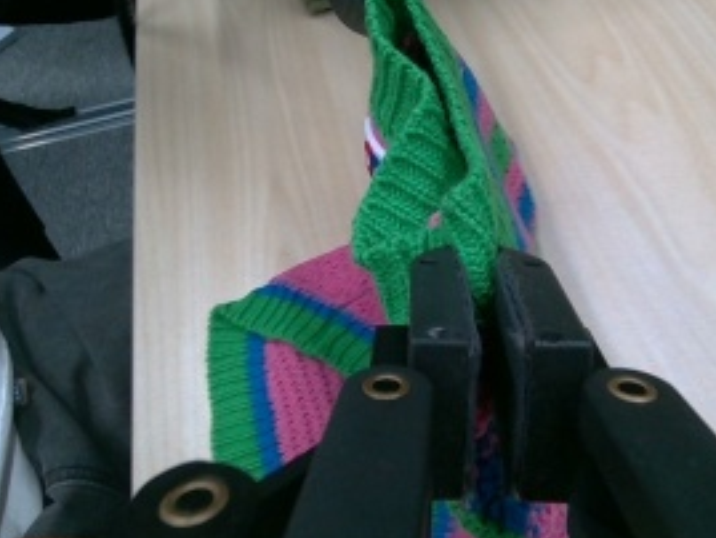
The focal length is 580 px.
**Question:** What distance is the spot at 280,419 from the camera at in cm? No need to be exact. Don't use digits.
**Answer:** twenty-one centimetres

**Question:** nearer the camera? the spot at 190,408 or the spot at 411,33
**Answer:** the spot at 411,33

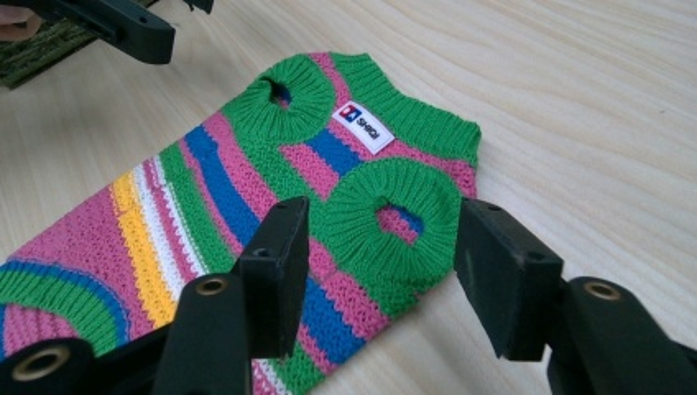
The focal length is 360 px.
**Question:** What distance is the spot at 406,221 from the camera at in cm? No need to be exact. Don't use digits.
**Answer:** seventeen centimetres

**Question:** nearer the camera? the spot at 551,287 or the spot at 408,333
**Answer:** the spot at 551,287

